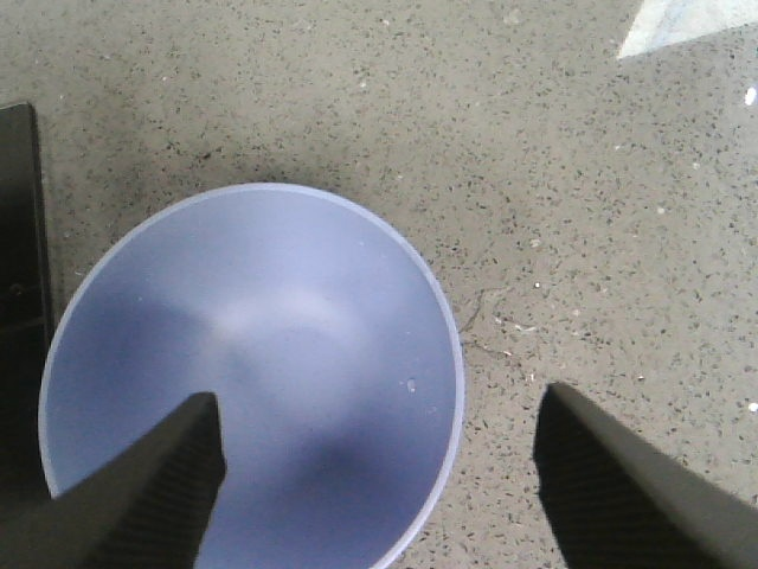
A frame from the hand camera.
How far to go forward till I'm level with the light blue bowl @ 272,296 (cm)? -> 15.9 centimetres.
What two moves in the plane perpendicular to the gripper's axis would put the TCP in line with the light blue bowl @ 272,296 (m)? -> Left 0.052 metres and down 0.038 metres.
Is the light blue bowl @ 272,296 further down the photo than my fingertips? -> No.
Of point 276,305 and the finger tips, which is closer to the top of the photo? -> Point 276,305.
